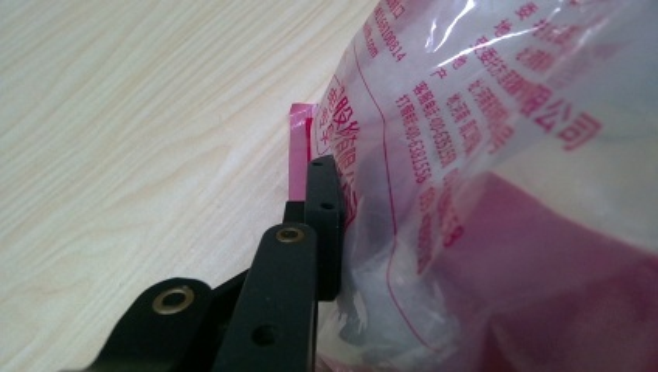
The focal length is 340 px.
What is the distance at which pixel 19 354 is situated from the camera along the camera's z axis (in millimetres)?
157

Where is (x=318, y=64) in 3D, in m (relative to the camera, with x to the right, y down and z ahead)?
(-0.006, -0.072, 0.197)

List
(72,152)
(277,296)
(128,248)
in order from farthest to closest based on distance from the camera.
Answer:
(72,152) → (128,248) → (277,296)

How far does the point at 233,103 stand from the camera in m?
0.194

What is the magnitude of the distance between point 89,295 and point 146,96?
115 millimetres

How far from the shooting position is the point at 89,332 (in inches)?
6.17

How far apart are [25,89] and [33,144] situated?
4.6cm

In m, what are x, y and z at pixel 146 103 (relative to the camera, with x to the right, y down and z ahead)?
(-0.110, -0.050, 0.202)

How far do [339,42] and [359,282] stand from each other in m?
0.161

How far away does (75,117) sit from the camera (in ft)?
0.670

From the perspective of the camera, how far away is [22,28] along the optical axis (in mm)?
238

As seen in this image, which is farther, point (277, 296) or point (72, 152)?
point (72, 152)

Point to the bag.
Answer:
[481, 155]

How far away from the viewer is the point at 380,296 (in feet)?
0.259

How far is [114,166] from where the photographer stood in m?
0.188

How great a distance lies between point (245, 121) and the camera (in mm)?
189

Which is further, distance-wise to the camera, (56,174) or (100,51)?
(100,51)

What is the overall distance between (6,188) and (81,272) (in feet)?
0.251
